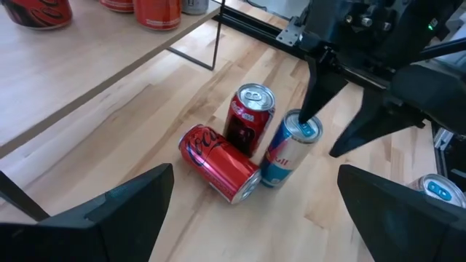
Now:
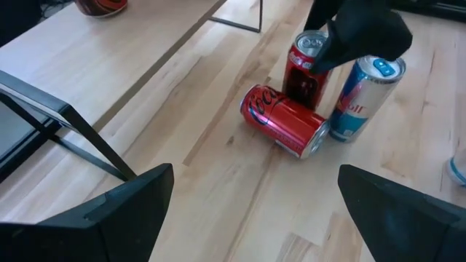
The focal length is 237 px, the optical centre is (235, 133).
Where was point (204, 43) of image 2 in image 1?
[156, 71]
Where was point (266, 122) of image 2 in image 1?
[202, 163]
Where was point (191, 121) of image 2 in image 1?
[126, 150]
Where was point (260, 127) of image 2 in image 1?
[196, 167]
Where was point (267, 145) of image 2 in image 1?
[201, 186]
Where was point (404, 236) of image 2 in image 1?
on the gripper
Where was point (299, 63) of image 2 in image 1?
[239, 113]
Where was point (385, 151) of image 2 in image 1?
[310, 202]
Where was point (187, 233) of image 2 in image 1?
out of view
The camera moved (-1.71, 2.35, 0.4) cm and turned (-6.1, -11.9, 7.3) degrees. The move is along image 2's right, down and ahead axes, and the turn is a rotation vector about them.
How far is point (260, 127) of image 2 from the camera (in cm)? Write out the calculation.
Same point in image 1: (196, 167)
Lens distortion: small
With the camera's turn undone = (196, 167) rotated by (6.1, 11.9, -7.3) degrees = (249, 143)
Shift in y = 143 - 127 = 16 px
Pixels from centre = 143 - 133 = 10 px
Depth = (focal length × move down - pixels from centre × move ahead) / shift = (237 × 2.35 - 10 × 0.4) / 16 = (556.95 - 4) / 16 = 552.95 / 16 = 34.6 cm
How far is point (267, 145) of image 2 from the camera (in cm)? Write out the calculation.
Same point in image 1: (201, 186)
Lens distortion: small
With the camera's turn undone = (201, 186) rotated by (6.1, 11.9, -7.3) degrees = (256, 160)
Shift in y = 160 - 145 = 15 px
Pixels from centre = 160 - 133 = 27 px
Depth = (focal length × move down - pixels from centre × move ahead) / shift = (237 × 2.35 - 27 × 0.4) / 15 = (556.95 - 10.8) / 15 = 546.15 / 15 = 36.4 cm
